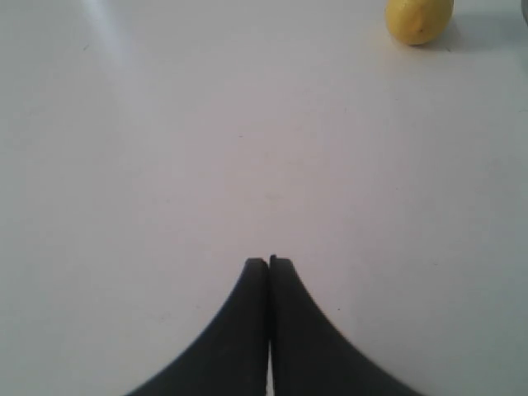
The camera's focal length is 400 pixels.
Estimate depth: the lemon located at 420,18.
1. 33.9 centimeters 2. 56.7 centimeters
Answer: 1
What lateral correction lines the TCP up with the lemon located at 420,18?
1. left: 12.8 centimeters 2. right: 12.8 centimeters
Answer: 2
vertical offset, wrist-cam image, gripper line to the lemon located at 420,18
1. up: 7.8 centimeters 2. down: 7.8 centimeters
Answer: 1
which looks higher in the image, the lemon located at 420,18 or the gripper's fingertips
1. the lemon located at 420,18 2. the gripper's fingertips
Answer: 1
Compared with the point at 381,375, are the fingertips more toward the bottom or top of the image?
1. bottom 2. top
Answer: 2
